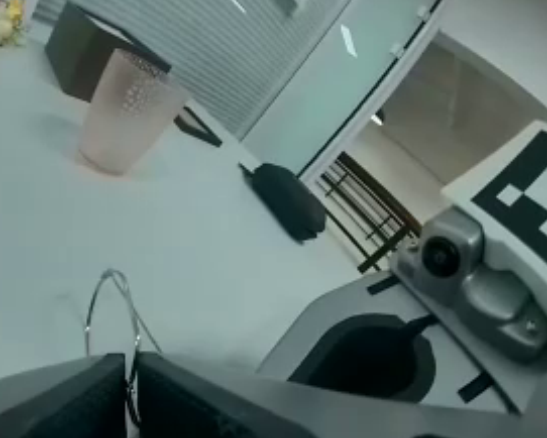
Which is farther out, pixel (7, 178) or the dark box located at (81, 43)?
the dark box located at (81, 43)
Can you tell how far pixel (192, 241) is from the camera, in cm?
27.1 cm
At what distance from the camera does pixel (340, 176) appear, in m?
3.595 m
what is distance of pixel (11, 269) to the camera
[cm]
10.9 cm
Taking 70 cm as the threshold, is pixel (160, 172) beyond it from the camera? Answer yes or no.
no
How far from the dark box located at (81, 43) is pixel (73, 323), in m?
0.346 m
